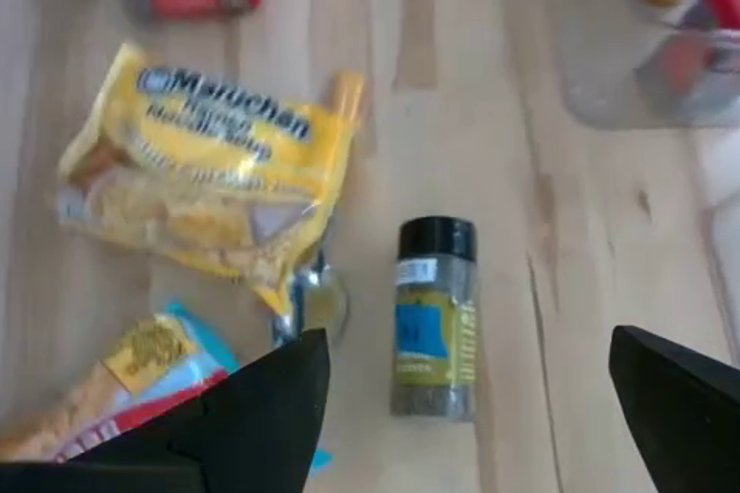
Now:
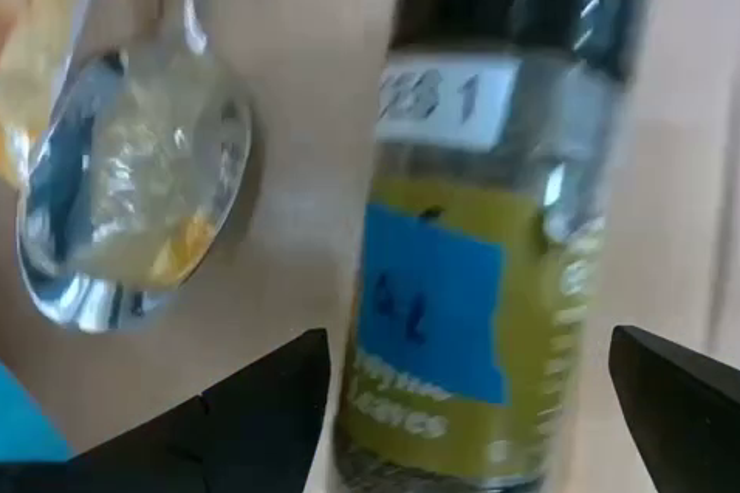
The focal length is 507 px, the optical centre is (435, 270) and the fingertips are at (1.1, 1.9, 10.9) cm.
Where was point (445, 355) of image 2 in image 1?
[427, 343]
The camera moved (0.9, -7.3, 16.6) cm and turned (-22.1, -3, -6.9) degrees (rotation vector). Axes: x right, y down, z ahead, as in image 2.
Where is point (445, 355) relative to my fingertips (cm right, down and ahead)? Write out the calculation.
Match in image 1: (427, 343)
Lens distortion: small
Corrected for the turn = (427, 343) rotated by (22.1, 3, 6.9) degrees = (457, 145)
Parallax in y = 145 - 355 = -210 px
Pixels from centre = 145 - 270 = -125 px
Depth = (focal length * move down - pixels from centre * move ahead) / parallax = (507 * (-7.3) - (-125) * 16.6) / (-210) = (-3701.1 - (-2075)) / (-210) = -1626.1 / (-210) = 7.7 cm
Right of the camera = (x - centre x) * depth / focal length = (445 - 435) * 7.7 / 507 = 0.2 cm
Down from the camera = (y - centre y) * depth / focal length = (355 - 270) * 7.7 / 507 = 1.3 cm
Offset = (right, down, depth) - fingertips = (0.2, 1.3, 7.7) - (1.1, 1.9, 10.9) = (-0.9, -0.6, -3.2) cm
Between the fingers? maybe
